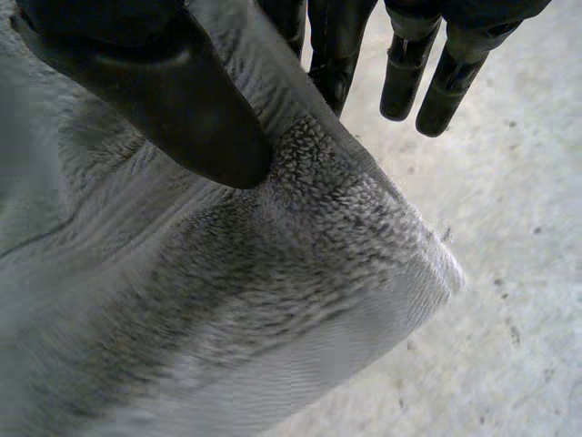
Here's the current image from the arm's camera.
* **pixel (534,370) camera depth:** 54.2 centimeters
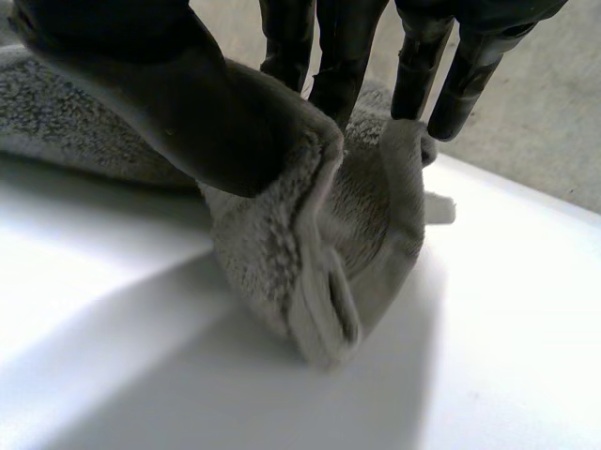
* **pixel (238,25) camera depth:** 77.9 centimeters
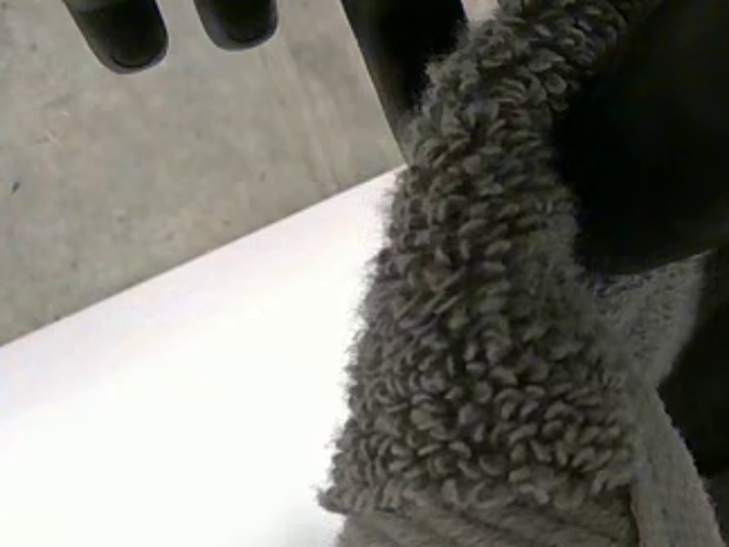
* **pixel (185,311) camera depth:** 62.0 centimeters
